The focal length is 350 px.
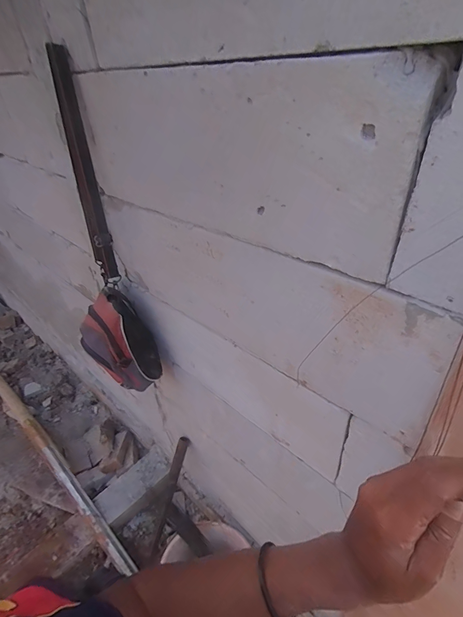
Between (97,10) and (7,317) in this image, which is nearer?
(97,10)

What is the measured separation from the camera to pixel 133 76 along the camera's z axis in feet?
1.586

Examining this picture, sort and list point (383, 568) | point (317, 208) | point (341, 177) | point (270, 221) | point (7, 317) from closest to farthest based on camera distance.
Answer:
1. point (383, 568)
2. point (341, 177)
3. point (317, 208)
4. point (270, 221)
5. point (7, 317)

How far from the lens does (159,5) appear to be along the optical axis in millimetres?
392

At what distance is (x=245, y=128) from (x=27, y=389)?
181.1 cm

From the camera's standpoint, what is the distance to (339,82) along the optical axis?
0.970ft

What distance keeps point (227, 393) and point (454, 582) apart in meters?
0.453

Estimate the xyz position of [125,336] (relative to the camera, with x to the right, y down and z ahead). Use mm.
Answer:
(-220, 58, 721)

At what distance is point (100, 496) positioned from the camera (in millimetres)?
1254

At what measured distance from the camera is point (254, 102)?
0.362 m

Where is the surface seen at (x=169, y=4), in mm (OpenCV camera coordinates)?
(-69, -334, 383)

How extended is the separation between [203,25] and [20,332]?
2239 millimetres

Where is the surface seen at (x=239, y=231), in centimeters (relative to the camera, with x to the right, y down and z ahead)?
(1.0, -10.5, 47.1)

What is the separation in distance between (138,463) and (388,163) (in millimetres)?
1353

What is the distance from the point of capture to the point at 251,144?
398 millimetres

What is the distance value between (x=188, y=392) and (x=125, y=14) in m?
0.731

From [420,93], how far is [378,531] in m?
0.320

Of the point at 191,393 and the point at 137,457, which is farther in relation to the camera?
the point at 137,457

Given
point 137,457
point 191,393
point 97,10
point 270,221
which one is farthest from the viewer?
point 137,457

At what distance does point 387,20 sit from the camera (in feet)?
0.848

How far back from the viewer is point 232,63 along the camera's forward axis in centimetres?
36.4

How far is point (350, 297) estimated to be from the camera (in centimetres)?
38.8
